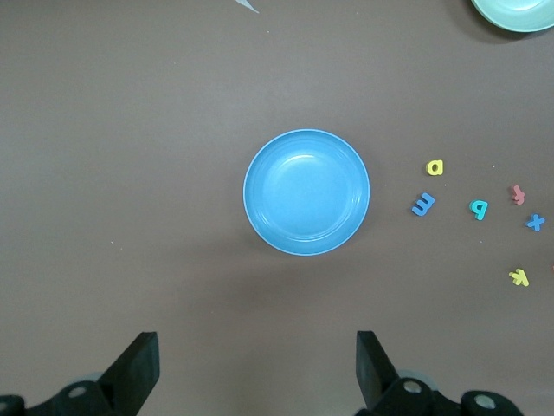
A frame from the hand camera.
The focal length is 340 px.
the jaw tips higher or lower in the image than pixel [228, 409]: higher
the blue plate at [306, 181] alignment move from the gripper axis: 2.1 in to the right / 3.0 in up
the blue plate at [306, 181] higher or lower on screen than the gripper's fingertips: higher
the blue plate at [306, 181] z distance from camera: 21.1 in
